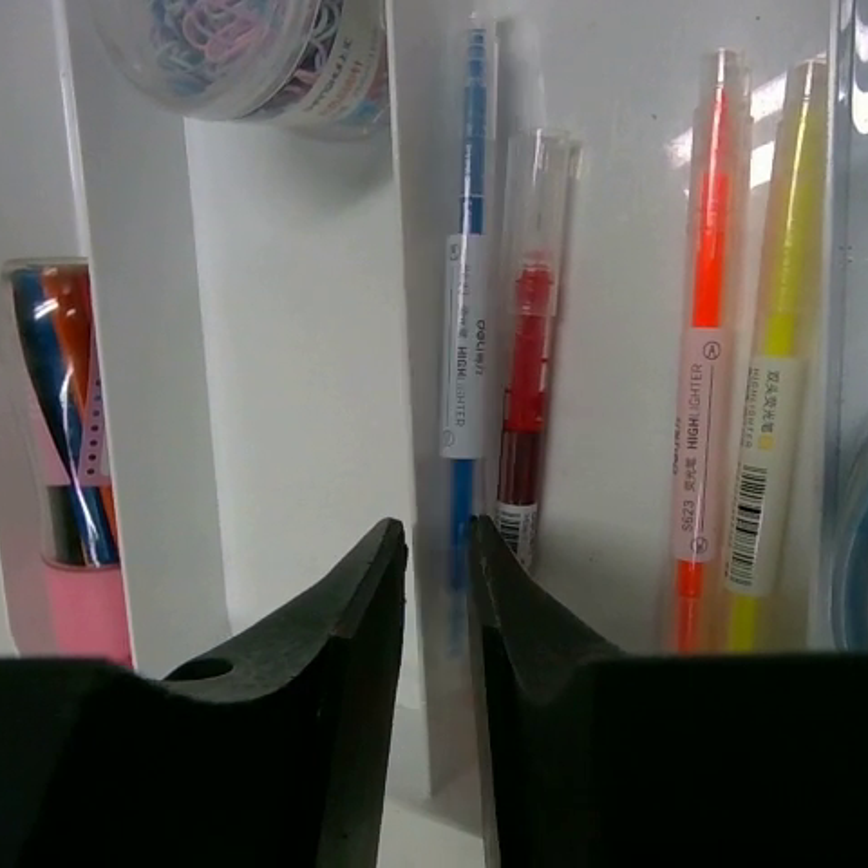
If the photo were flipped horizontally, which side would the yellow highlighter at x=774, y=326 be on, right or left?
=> Left
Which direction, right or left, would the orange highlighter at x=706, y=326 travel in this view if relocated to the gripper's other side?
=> Left
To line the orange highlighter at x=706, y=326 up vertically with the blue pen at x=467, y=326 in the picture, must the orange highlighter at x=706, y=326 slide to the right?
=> No
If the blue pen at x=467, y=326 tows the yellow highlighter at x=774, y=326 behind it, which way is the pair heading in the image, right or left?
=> Left
